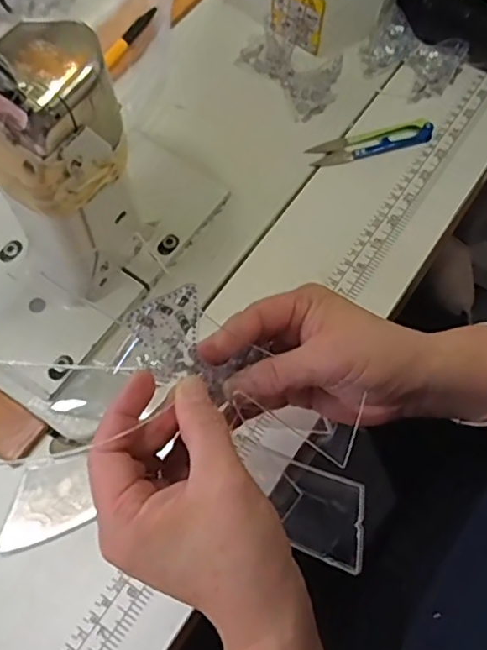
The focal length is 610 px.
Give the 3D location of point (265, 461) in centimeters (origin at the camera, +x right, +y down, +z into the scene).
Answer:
(1.5, 8.8, 39.9)

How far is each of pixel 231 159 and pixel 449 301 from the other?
315 mm

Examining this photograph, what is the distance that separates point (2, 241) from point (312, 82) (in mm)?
275

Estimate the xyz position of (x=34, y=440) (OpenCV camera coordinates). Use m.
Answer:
(-0.134, 0.075, 0.416)

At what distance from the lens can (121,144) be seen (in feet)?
1.156

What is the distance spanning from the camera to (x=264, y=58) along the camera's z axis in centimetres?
51.1

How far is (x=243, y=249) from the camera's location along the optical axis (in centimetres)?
46.0

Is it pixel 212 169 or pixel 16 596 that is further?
pixel 212 169

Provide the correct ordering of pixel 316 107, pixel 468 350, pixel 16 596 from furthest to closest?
pixel 316 107
pixel 16 596
pixel 468 350

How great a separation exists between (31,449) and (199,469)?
0.184 m

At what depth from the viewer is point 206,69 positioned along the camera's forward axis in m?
0.511

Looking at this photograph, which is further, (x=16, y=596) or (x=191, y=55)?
(x=191, y=55)

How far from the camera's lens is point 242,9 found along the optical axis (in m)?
0.531

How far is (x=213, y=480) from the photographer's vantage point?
27.0 cm

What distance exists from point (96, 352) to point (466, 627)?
0.927ft

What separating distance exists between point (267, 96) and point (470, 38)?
0.600 feet

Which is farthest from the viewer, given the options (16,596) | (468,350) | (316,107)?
(316,107)

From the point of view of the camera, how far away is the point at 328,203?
622 mm

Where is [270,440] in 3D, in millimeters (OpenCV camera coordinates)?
(19, 75, 401)

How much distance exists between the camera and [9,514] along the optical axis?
0.401 m

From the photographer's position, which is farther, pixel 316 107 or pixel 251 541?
pixel 316 107

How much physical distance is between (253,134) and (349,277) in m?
0.150

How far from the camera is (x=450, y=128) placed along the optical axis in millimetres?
489
